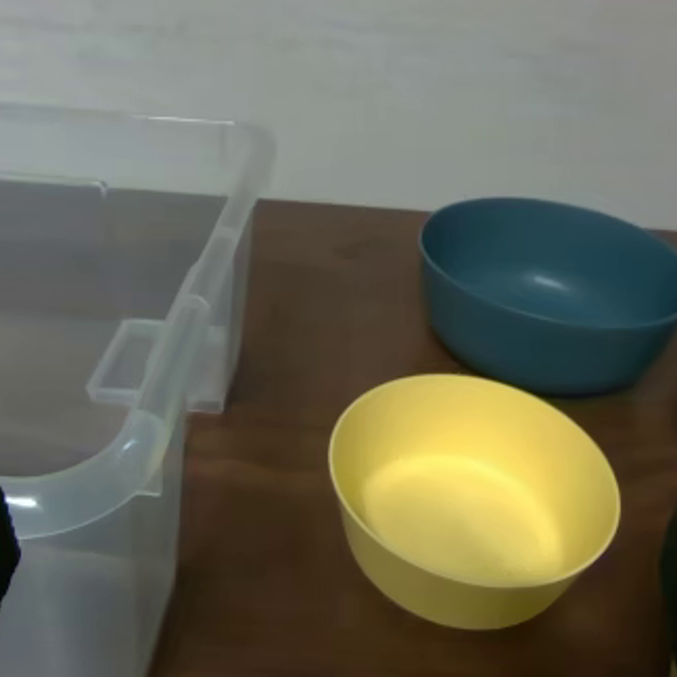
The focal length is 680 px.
To drag the dark blue bowl @ x=563, y=293 away from the centre of the photo, which way should it be pulled, right or left?
Answer:
Right
In a selfie-style mirrored version of this photo, is the dark blue bowl @ x=563, y=293 on the right side?
Answer:
No
